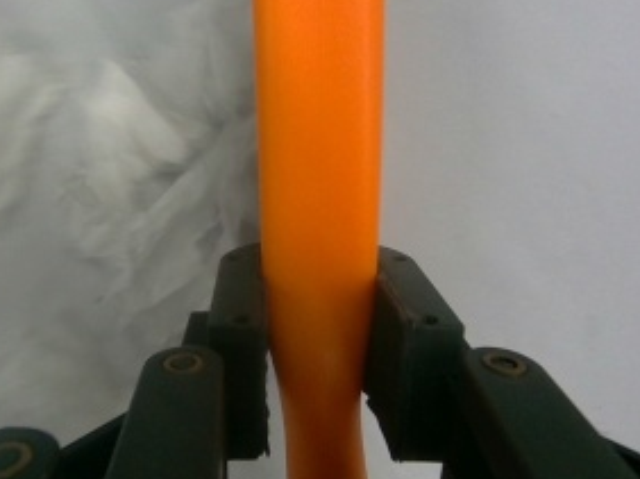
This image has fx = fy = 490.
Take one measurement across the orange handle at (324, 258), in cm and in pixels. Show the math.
Physical size ≈ 2.0 cm
Opposite edges: (264, 258), (375, 258)
Size in the image = 375 − 264 = 111 px
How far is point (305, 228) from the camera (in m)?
0.086
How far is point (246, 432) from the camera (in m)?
0.080
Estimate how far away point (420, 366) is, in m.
0.076
